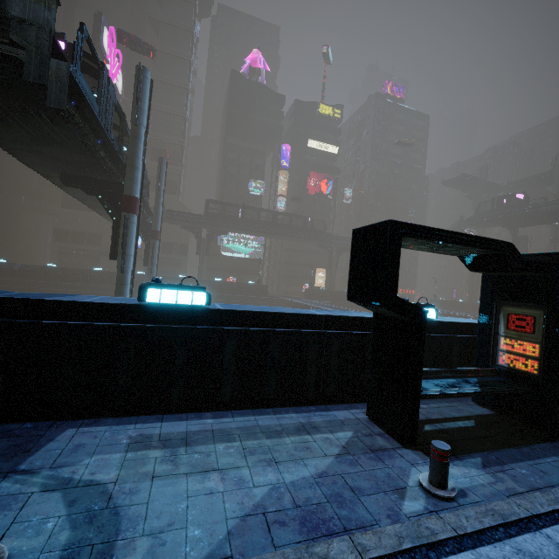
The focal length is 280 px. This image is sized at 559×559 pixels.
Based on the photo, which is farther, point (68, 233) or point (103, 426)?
point (68, 233)

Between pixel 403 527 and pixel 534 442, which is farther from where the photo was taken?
pixel 534 442

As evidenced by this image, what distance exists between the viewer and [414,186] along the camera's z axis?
7081 cm

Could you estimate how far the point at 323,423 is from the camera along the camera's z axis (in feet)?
17.8

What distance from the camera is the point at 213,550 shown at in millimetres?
2701

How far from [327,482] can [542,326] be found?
5759 mm

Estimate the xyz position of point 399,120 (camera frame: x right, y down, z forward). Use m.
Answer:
(30.40, -40.13, 70.75)

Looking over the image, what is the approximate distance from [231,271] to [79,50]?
48759 millimetres

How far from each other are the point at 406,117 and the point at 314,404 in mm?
86118

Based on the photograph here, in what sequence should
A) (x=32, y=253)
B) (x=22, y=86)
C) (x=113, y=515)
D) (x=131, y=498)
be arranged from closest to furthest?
(x=113, y=515), (x=131, y=498), (x=22, y=86), (x=32, y=253)

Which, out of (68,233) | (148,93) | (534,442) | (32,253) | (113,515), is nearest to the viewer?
(113,515)

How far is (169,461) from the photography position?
12.9 feet

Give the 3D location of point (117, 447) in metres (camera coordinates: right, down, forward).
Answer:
(-2.39, 2.48, 4.12)

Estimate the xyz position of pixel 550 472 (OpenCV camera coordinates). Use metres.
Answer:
(4.35, 3.09, 4.48)

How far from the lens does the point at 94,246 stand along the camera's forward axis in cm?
5366

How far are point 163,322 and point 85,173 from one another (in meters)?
16.4

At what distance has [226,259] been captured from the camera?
5728cm

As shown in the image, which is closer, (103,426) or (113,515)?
(113,515)

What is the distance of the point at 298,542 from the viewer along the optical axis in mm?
2863

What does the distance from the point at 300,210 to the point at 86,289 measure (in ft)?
138

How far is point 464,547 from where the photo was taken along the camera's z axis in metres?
3.02

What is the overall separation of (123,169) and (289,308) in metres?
16.5

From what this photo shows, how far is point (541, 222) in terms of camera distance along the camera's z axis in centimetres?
4444
